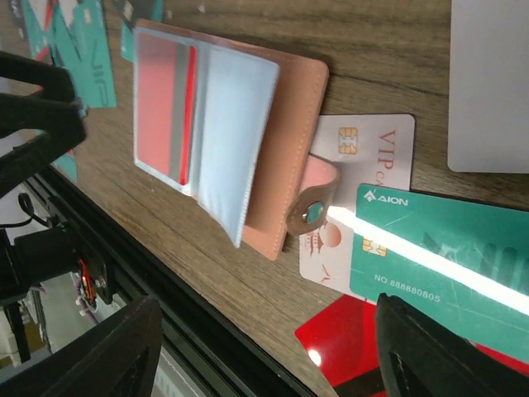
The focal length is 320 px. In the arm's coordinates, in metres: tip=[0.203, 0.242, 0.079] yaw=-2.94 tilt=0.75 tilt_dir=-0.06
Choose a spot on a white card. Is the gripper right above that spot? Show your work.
White card: at (369, 146)
Going straight down, the gripper lands at: (370, 246)
Gap right in the picture ≈ -0.004 m
Gap up in the picture ≈ 0.044 m
Picture right, in the arm's axes = (cos(yaw), sin(yaw)) = (cos(-2.94), sin(-2.94)) = (-0.980, -0.200)
Picture up, in the arm's axes = (-sin(yaw), cos(yaw)) = (0.200, -0.980)
Move = gap right × picture right + gap up × picture up = -0.004 × (-0.980, -0.200) + 0.044 × (0.200, -0.980) = (0.013, -0.042) m
Target = tip + move = (0.203, 0.242) + (0.013, -0.042) = (0.216, 0.200) m
Distance to move = √(0.013² + (-0.042)²) = 0.044 m
Lined up (within 0.02 m)? 0.044 ≥ 0.02, so no
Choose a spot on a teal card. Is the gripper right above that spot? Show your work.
Teal card: at (480, 237)
Going straight down, the gripper lands at: (370, 246)
Gap right in the picture ≈ 0.040 m
Gap up in the picture ≈ 0.014 m
Picture right, in the arm's axes = (cos(yaw), sin(yaw)) = (cos(-2.94), sin(-2.94)) = (-0.980, -0.200)
Picture up, in the arm's axes = (-sin(yaw), cos(yaw)) = (0.200, -0.980)
Move = gap right × picture right + gap up × picture up = 0.040 × (-0.980, -0.200) + 0.014 × (0.200, -0.980) = (-0.036, -0.022) m
Target = tip + move = (0.203, 0.242) + (-0.036, -0.022) = (0.167, 0.220) m
Distance to move = √((-0.036)² + (-0.022)²) = 0.042 m
Lined up (within 0.02 m)? 0.042 ≥ 0.02, so no
